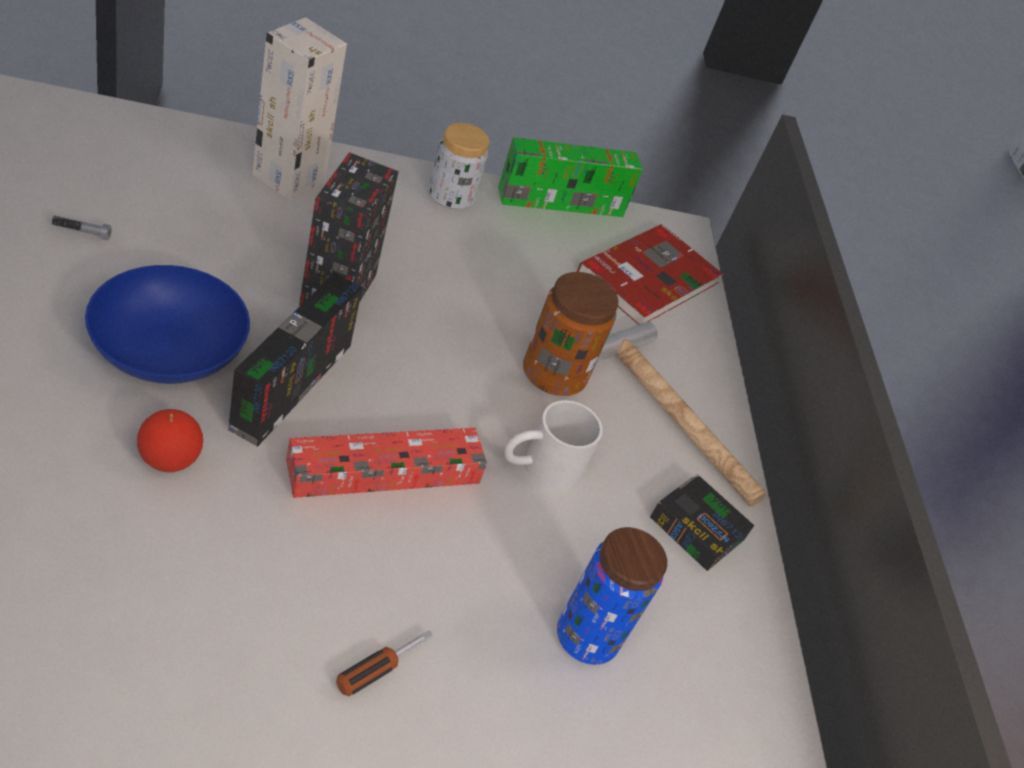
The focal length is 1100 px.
line length the book at (652, 273) to the box at (569, 177):
0.6 feet
farther from viewpoint the book at (652, 273) vs the jar at (612, 595):
the book
proximity winner point (272, 465) vs the box at (569, 177):
point (272, 465)
distance from camera to point (823, 274):
4.3 feet
point (566, 615) depth (from camera):
3.5 feet
